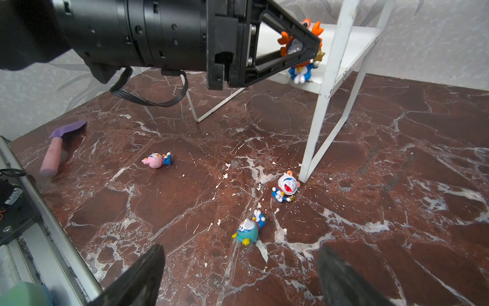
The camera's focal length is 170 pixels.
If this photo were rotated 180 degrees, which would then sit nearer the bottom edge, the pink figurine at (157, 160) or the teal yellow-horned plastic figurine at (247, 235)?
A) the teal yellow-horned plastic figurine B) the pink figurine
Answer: B) the pink figurine
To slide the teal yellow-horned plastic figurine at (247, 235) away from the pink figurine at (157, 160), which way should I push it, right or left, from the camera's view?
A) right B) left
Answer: A) right
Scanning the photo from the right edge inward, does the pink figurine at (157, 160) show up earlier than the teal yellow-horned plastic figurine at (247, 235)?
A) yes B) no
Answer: B) no
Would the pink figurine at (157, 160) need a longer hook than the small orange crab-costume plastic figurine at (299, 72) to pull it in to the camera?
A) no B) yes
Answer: B) yes
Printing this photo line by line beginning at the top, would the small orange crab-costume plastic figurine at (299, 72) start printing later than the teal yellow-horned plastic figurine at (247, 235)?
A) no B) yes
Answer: A) no
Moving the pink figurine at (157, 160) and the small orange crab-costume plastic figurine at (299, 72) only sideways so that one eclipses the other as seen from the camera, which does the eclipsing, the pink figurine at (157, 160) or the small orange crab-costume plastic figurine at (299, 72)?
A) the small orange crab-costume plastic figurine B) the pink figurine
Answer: A) the small orange crab-costume plastic figurine
